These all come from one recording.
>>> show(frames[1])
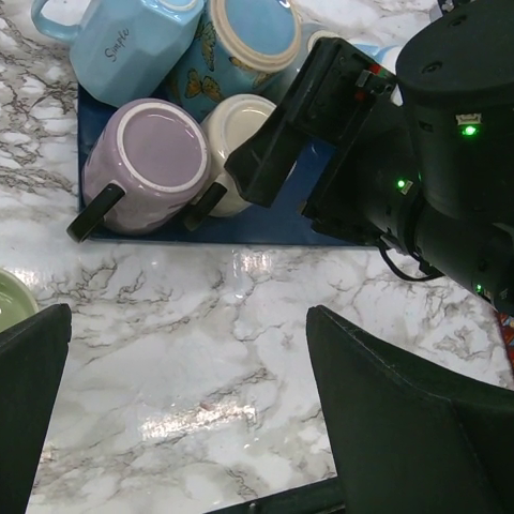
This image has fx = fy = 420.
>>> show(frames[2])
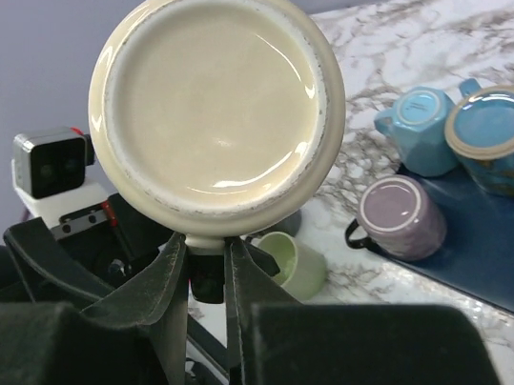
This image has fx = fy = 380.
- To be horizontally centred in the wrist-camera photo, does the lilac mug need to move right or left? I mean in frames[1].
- Right.
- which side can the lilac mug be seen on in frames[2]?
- Right.
